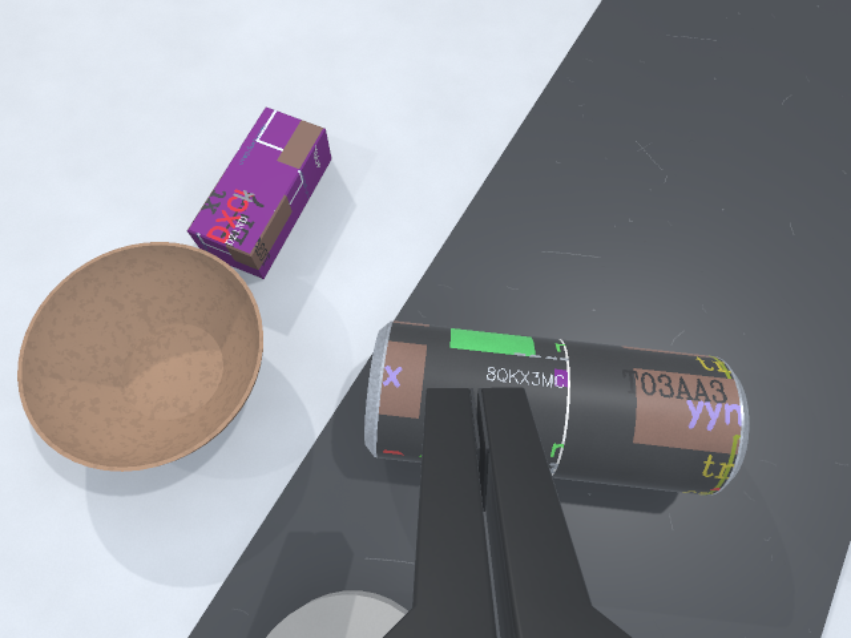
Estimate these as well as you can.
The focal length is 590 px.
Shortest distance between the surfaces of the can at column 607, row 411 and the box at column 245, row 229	7 cm
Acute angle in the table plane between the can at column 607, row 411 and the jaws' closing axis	7°
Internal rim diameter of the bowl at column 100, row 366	9 cm
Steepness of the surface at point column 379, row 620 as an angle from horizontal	0°
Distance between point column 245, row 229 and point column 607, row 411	17 cm
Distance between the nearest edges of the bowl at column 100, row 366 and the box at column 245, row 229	1 cm
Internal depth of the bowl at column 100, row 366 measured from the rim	3 cm
